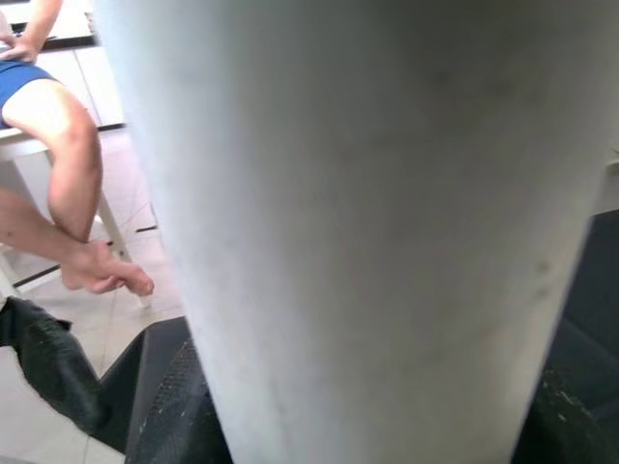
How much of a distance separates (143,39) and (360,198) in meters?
0.03

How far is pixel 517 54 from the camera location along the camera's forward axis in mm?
46

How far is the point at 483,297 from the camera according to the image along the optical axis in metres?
0.05

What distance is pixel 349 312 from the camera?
0.05 m

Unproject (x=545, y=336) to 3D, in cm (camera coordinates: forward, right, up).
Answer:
(6.1, 3.7, -1.7)

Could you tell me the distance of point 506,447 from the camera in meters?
0.07

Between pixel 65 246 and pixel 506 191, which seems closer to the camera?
pixel 506 191

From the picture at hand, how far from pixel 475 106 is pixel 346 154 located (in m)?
0.02

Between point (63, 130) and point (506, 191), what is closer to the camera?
point (506, 191)

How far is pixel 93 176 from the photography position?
0.92 meters

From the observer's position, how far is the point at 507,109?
48 millimetres

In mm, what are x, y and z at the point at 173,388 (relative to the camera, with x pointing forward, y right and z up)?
(69, -24, -28)

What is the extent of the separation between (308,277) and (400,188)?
0.02 m

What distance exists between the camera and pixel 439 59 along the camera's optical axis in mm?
45

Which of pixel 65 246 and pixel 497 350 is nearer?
pixel 497 350

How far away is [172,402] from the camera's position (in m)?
0.07

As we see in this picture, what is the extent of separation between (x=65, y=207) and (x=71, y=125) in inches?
7.48

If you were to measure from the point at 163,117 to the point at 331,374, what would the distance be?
4.1 cm

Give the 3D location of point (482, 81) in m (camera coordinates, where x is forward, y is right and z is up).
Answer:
(0.046, 0.020, 0.017)

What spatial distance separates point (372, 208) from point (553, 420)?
0.166ft

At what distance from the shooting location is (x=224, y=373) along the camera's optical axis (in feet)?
0.20
